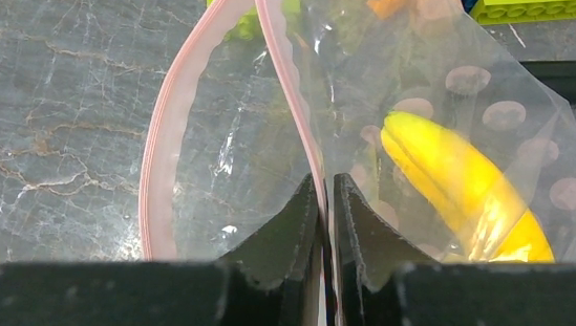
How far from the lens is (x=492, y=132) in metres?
0.316

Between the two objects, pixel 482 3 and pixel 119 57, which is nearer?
pixel 482 3

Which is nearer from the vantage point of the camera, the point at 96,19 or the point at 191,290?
the point at 191,290

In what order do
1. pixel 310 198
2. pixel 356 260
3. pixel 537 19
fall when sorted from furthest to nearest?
pixel 537 19 > pixel 310 198 > pixel 356 260

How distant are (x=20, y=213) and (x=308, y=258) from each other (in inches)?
11.32

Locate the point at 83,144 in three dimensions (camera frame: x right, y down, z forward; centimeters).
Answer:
(-13.9, -1.4, 32.5)

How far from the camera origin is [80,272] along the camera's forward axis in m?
0.037

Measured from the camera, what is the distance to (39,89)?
1.094ft

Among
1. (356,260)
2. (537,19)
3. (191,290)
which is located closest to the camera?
(191,290)

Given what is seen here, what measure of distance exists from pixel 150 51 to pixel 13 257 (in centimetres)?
16.2

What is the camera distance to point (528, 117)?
0.317 metres

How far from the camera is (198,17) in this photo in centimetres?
34.2

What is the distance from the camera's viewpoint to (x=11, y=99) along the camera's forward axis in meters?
0.333

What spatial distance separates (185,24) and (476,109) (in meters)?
0.225

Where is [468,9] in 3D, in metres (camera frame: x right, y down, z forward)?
(0.138, -0.117, 0.326)

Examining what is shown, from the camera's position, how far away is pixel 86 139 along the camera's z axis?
32.6cm

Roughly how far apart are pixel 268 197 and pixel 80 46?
177 millimetres

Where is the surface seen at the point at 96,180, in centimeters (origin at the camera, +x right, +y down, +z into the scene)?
(-12.8, 1.1, 32.0)

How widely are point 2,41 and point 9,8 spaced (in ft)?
0.086

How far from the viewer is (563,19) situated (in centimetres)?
33.7

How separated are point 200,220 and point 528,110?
24.7 cm

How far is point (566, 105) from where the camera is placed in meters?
0.314
